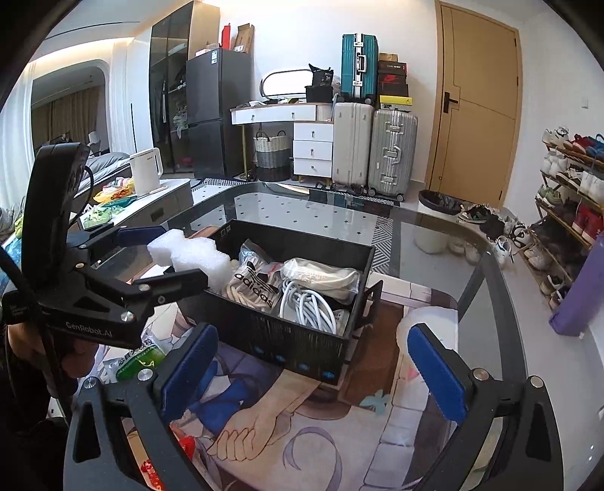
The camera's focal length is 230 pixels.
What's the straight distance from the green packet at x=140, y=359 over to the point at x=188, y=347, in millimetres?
Looks like 163 mm.
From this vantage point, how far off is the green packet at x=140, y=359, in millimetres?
167 mm.
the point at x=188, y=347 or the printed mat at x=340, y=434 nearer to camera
That would be the point at x=188, y=347.
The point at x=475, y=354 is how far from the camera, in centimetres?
20 cm from the camera.
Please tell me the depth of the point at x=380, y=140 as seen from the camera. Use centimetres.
The point at x=380, y=140 sits about 156 cm away.
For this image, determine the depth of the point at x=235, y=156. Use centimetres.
212 cm, roughly.
